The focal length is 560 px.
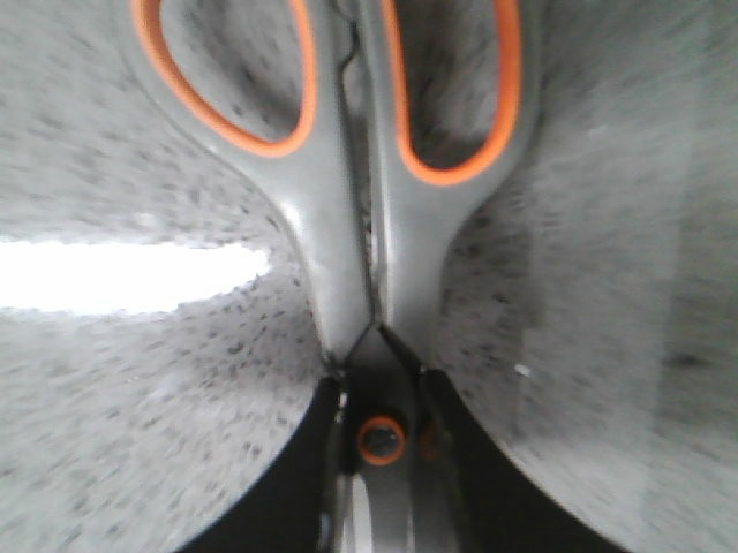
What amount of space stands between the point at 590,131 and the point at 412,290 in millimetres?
76

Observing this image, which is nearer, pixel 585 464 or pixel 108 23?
pixel 108 23

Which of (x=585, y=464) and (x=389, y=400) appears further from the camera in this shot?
(x=585, y=464)

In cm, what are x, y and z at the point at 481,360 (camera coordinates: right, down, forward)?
(3.1, 2.8, 16.3)

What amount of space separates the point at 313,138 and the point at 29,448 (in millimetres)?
128

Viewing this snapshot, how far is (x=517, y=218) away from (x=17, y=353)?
0.142 m

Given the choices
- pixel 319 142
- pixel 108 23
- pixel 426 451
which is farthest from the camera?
pixel 108 23

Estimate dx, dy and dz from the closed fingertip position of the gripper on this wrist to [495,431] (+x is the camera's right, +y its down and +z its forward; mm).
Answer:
(35, 17, 49)

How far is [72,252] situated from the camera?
15.2 cm

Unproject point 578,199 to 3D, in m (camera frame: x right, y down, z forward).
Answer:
(0.056, -0.018, 0.156)

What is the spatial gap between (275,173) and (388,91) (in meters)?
0.026

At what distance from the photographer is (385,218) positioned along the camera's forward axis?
4.33 inches

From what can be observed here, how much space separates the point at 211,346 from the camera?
0.521 ft

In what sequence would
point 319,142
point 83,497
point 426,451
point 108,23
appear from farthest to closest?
point 83,497, point 108,23, point 319,142, point 426,451

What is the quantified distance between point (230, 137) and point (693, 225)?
12.8cm

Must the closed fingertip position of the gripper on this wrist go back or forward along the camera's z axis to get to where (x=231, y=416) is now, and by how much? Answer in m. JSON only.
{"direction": "forward", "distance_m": 0.045}

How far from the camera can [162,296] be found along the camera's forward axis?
0.155 metres

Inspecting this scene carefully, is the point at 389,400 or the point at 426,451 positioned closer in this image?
the point at 426,451

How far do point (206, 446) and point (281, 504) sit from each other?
0.330 ft

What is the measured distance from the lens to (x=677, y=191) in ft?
0.515

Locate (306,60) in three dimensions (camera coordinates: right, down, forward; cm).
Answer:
(-1.2, -3.8, 10.5)

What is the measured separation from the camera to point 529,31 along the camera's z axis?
0.109 meters

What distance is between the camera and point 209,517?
0.550 ft

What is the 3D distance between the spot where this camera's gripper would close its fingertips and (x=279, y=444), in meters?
0.059

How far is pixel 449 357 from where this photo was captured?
0.162 m

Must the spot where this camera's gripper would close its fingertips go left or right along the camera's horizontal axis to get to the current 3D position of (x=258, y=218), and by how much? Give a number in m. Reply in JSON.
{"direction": "left", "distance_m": 0.032}

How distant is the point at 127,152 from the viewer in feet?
0.485
